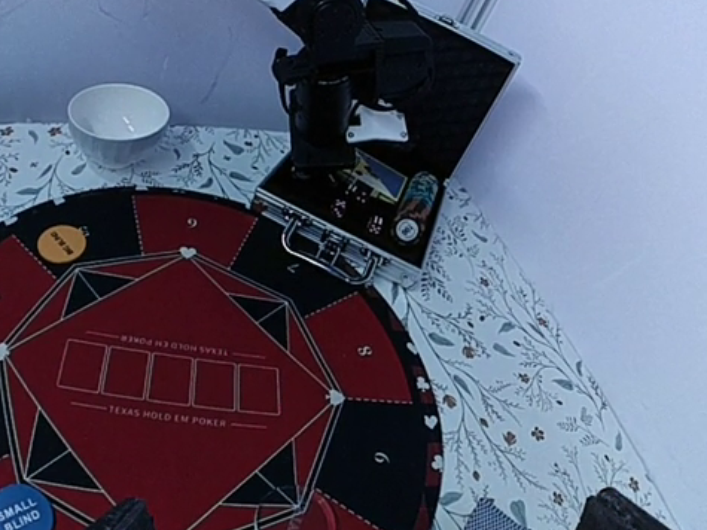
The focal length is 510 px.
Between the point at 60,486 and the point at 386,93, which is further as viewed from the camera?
the point at 386,93

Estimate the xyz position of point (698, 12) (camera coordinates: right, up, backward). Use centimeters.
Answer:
(37.7, 27.9, -41.9)

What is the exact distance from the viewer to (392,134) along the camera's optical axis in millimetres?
532

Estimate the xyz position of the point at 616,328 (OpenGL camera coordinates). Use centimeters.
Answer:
(31.6, -7.6, -55.0)

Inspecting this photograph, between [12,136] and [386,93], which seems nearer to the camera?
[386,93]

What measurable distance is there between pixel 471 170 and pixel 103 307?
1.871ft

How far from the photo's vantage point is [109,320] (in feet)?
1.311

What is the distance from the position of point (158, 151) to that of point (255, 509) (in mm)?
431

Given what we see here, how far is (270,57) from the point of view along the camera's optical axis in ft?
2.210

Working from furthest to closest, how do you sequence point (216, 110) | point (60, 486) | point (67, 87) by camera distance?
1. point (216, 110)
2. point (67, 87)
3. point (60, 486)

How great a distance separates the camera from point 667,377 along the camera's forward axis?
487mm

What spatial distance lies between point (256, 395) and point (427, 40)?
1.142ft

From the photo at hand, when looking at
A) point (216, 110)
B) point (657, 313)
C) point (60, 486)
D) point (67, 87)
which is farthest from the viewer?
point (216, 110)

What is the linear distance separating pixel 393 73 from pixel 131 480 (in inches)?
15.74

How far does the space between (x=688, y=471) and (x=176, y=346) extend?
0.554m

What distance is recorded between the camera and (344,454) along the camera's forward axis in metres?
0.399

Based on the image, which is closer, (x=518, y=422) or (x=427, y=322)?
(x=518, y=422)

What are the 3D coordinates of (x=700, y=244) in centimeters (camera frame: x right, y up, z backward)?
(36.9, 2.2, -45.3)

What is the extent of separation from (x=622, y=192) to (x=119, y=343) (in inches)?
21.81

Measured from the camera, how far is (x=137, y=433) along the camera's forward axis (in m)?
0.345

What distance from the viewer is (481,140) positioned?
741 millimetres

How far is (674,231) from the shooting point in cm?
48.0

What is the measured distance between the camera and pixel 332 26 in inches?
14.72
